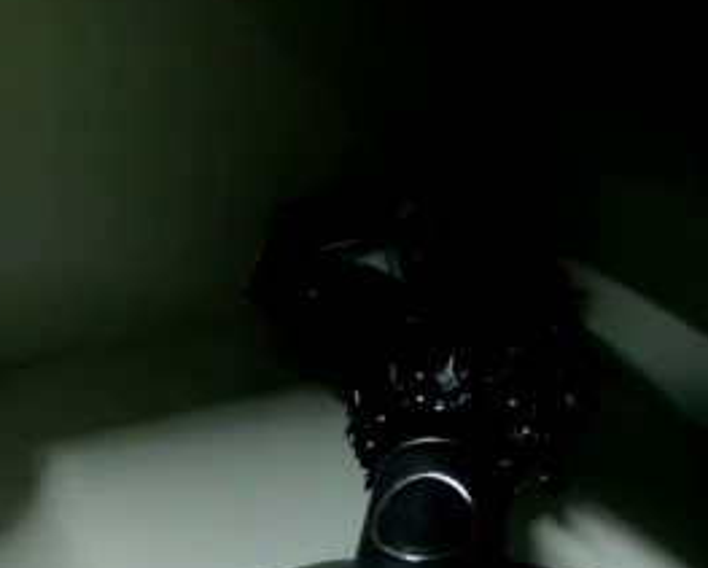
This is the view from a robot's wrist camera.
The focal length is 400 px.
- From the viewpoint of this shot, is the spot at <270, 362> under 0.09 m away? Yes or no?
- no
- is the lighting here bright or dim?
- it's very dim, with most of the scene in deep shadow.
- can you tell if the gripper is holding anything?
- no, i can't see any gripper fingers clearly, so it's too dark to tell if anything is being held.
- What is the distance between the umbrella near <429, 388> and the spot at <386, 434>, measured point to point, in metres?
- The actual distance between the umbrella near <429, 388> and the spot at <386, 434> is close to 0.018 m.
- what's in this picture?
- a dark, dimly lit view of a black object that looks like a folded umbrella, with a silver oval ring on its handle and lots of shiny little bits, against a pale surface.
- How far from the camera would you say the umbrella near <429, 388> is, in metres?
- The depth of the umbrella near <429, 388> is 0.105 m.
